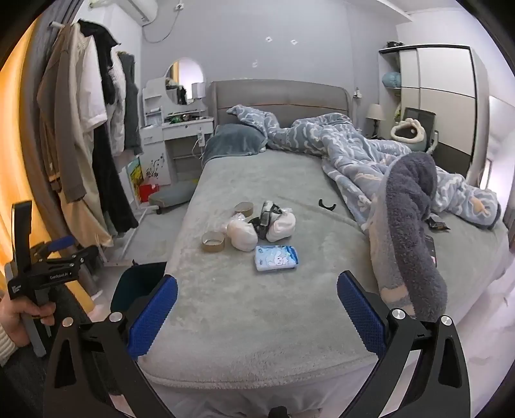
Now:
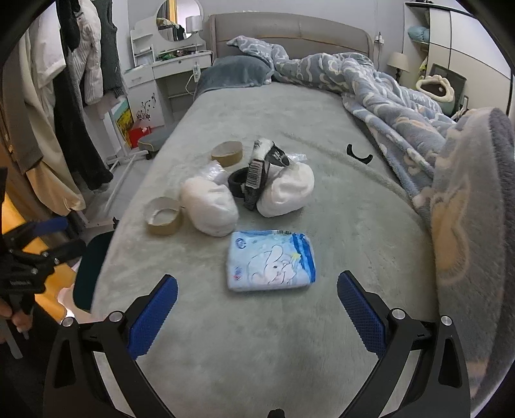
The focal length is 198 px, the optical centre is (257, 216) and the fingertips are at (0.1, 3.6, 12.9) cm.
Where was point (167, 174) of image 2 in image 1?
[206, 221]
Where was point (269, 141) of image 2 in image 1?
[271, 202]
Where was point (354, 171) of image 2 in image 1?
[323, 215]
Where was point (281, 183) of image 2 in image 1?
[278, 222]
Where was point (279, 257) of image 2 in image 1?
[280, 254]
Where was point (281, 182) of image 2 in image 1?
[278, 222]
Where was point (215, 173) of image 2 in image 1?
[242, 219]
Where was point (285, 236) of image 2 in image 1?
[282, 247]
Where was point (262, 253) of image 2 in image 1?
[272, 254]
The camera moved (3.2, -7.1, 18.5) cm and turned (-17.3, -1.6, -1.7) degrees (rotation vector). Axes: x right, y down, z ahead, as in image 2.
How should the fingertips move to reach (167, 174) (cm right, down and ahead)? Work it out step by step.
In image 1: (206, 221)
Lens distortion: too large to triangulate
Estimated depth ≈ 30.7 cm
Right of the camera ≈ -15.2 cm
Down from the camera ≈ -7.2 cm
Offset = (right, down, depth) - fingertips = (-15.2, -7.2, 30.7) - (0.1, 3.6, 12.9) = (-15.3, -10.8, 17.8) cm
Between the fingers? no
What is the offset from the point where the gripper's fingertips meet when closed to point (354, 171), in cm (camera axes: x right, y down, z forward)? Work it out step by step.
In image 1: (323, 215)
Lens distortion: too large to triangulate
Estimated depth ≈ 29.1 cm
Right of the camera ≈ 16.0 cm
Down from the camera ≈ -7.4 cm
Offset = (right, down, depth) - fingertips = (16.0, -7.4, 29.1) - (0.1, 3.6, 12.9) = (15.9, -11.0, 16.2) cm
Between the fingers? no
